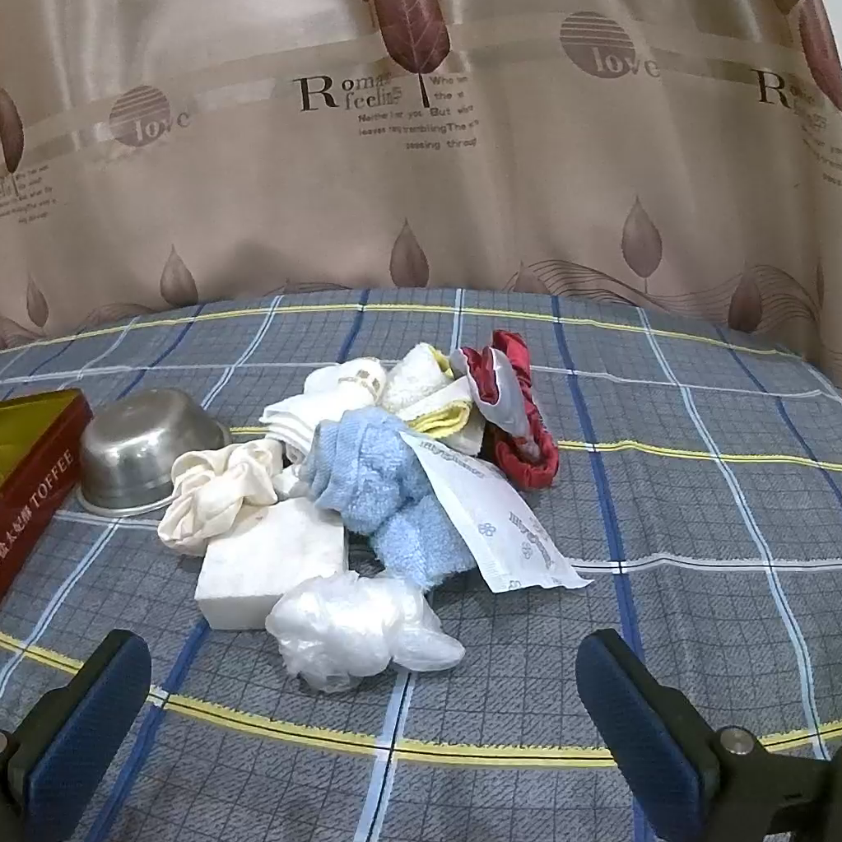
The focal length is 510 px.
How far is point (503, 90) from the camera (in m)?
0.376
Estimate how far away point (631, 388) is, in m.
0.382
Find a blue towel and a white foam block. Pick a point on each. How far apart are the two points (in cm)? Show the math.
Blue towel: pixel (380, 488), depth ≈ 24.2 cm
White foam block: pixel (277, 566), depth ≈ 23.3 cm
Gap across the image ≈ 6.0 cm
Depth gap = 24.2 - 23.3 = 0.9 cm
Total distance = √(gap across the image² + depth gap²) = √(6.0² + 0.9²) = 6.1 cm
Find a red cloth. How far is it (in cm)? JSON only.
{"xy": [520, 410], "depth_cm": 25.9}
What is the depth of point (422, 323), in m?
0.494
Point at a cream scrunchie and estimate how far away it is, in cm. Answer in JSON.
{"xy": [216, 496], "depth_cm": 24.9}
